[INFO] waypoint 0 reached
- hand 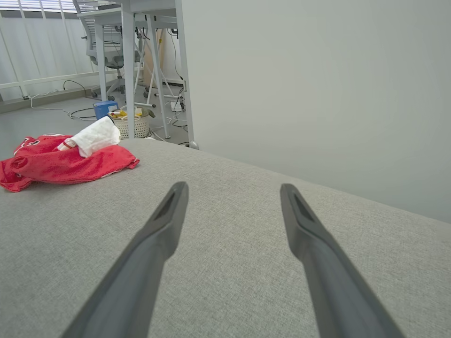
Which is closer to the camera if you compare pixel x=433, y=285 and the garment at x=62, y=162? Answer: pixel x=433, y=285
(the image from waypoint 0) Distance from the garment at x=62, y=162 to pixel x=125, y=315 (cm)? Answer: 37.3
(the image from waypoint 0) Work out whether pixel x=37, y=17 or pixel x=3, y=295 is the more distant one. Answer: pixel x=37, y=17
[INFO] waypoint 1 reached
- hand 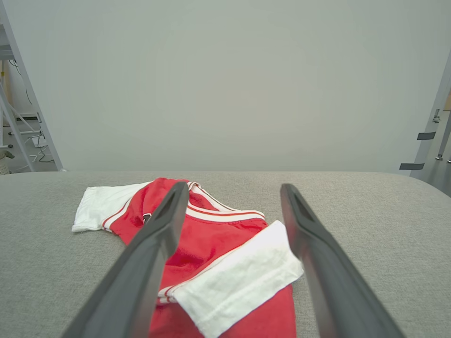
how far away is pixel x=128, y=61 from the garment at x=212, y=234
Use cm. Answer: 59.0
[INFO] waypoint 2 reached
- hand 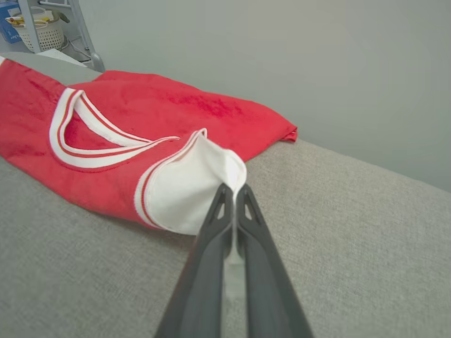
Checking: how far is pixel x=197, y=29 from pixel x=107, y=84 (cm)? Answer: 27.8
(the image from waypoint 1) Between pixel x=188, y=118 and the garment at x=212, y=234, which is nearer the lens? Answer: garment at x=212, y=234
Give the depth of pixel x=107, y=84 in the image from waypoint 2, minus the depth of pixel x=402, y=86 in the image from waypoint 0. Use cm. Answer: -10.1
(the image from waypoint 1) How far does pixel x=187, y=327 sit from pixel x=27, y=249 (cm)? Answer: 26.9
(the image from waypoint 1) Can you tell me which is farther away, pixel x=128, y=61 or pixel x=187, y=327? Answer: pixel x=128, y=61
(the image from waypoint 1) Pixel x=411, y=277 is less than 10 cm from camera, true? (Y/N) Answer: N.
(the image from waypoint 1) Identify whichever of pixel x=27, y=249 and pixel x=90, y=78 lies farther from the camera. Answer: pixel x=90, y=78
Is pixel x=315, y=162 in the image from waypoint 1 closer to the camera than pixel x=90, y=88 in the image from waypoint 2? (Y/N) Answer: N.
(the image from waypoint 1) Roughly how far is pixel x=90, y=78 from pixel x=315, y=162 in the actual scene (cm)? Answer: 72.1
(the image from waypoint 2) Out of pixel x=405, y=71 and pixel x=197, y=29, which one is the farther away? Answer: pixel x=197, y=29
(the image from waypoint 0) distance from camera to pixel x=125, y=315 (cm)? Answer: 5.6
